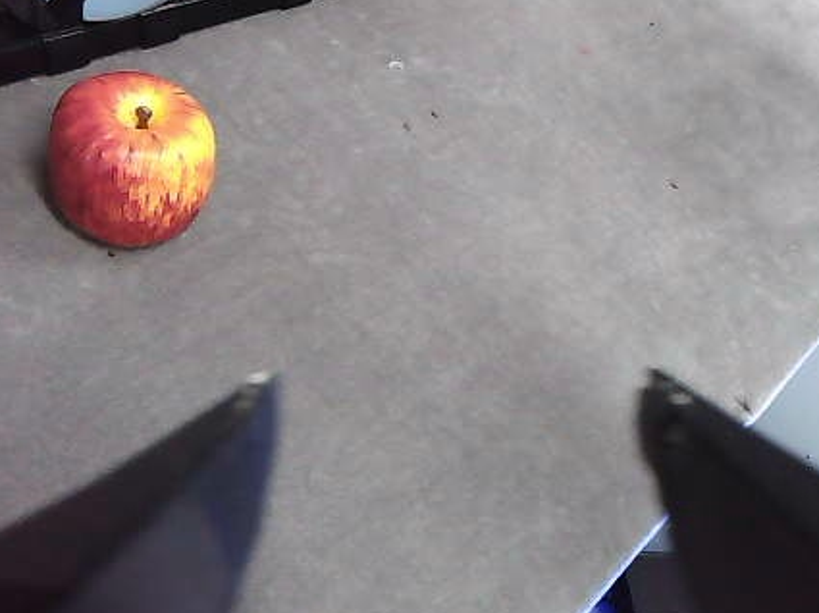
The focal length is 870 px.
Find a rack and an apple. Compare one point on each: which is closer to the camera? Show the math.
Rack: pixel (33, 35), depth ≈ 45.6 cm
Apple: pixel (132, 137), depth ≈ 37.7 cm
Depths: 37.7 < 45.6
Closer: apple
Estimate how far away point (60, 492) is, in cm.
33.4
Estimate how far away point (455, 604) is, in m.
0.354
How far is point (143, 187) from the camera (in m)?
0.378
